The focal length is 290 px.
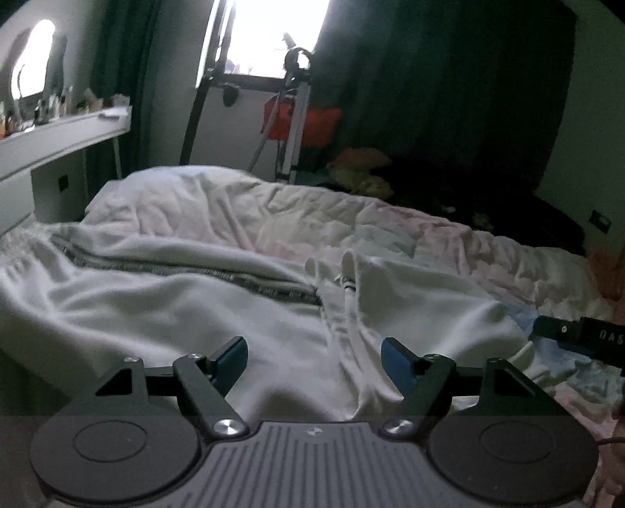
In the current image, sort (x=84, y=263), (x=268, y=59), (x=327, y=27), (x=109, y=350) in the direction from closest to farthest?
(x=109, y=350) → (x=84, y=263) → (x=327, y=27) → (x=268, y=59)

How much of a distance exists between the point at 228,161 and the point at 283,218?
1364 millimetres

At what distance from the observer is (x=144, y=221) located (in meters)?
0.379

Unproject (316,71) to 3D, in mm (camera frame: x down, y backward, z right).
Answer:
(-1089, -1273, 11)

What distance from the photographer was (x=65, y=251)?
25.1 centimetres

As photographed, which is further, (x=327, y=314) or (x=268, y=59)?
(x=268, y=59)

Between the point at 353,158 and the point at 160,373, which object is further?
the point at 353,158

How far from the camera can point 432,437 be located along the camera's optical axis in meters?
0.054

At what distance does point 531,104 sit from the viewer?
48.49 inches

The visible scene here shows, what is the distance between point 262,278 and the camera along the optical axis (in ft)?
1.108

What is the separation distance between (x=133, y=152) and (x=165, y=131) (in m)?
0.248

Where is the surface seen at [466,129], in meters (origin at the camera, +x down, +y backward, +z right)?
(-0.862, -1.390, 0.896)

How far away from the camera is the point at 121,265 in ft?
0.902

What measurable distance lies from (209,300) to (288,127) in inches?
42.08

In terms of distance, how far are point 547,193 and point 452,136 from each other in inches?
32.92

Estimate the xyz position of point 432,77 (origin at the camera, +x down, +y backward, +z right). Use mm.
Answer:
(-1111, -1249, 658)

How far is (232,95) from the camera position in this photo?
143.5cm

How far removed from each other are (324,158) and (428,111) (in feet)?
2.211

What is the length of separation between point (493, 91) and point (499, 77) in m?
0.110

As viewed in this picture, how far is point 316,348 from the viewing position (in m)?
0.269

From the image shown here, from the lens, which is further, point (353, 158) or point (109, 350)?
point (353, 158)

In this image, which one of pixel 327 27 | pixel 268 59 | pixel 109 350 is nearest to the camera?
pixel 109 350

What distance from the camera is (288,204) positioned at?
21.63 inches
